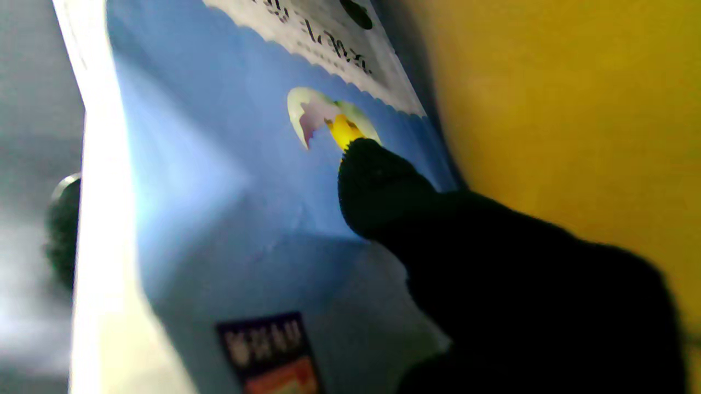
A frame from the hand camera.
Question: How far back from the lens is the surface at column 58, row 173 in inches?
Answer: I'd say 4.9 inches.

Question: How far back from the lens is the surface at column 51, row 162 in inches?
Answer: I'd say 4.9 inches.

Question: How far back from the lens is the surface at column 24, row 122 in inches?
Answer: I'd say 4.7 inches.

Question: How far back from the lens is the surface at column 59, row 339 in inches?
Answer: I'd say 4.7 inches.

Question: How far back from the lens is the surface at column 35, row 310 in inches?
Answer: I'd say 4.5 inches.

Question: How far back from the lens is the surface at column 32, row 204 in inches?
Answer: I'd say 4.6 inches.

Question: Estimate depth: the surface at column 48, row 76. (Unit: inches)
Answer: Close to 5.0 inches.

Question: How far do you reckon the surface at column 58, row 173 is from the surface at column 51, row 162 in inches?
Answer: approx 0.2 inches

